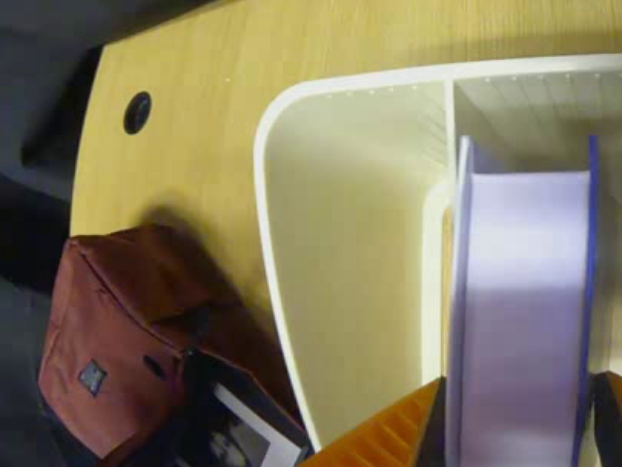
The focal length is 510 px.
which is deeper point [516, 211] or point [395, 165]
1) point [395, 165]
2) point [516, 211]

1) point [395, 165]

